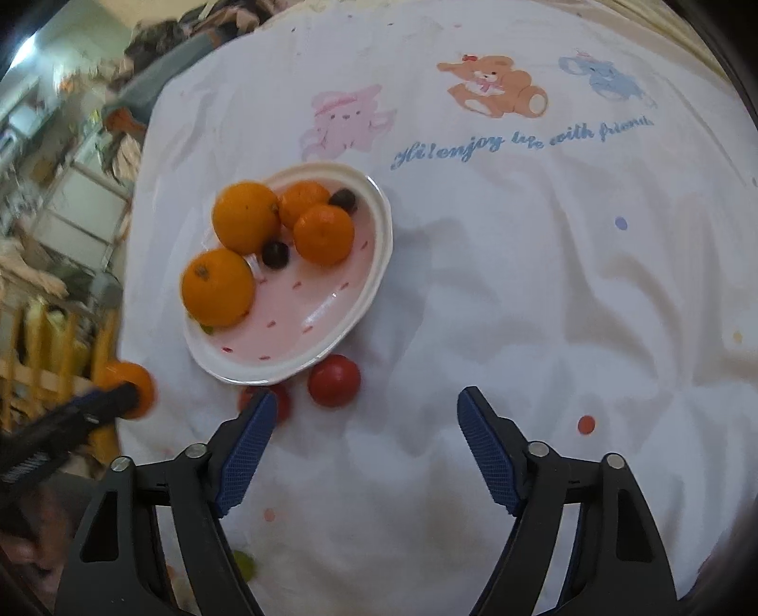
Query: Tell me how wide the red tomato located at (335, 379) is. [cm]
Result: That'd be about 3.3 cm.
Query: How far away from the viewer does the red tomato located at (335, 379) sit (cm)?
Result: It's roughly 16.2 cm from the lens.
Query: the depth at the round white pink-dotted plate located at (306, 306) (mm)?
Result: Maybe 213 mm.
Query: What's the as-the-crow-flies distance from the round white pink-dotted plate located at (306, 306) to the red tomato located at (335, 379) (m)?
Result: It's about 0.072 m.
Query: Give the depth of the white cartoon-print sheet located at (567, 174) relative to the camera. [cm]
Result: Close to 16.0 cm.
